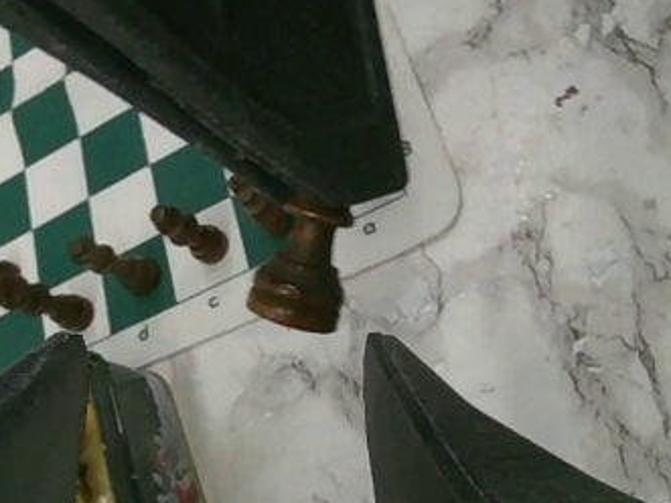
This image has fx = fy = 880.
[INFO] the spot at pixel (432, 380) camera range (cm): 12.1
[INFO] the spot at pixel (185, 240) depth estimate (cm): 36.0
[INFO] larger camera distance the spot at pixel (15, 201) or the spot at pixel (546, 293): spot at pixel (15, 201)
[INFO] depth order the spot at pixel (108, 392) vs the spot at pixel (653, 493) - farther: spot at pixel (108, 392)
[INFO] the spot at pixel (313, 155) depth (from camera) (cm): 12.8
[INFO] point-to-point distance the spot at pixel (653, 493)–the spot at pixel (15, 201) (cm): 32.7
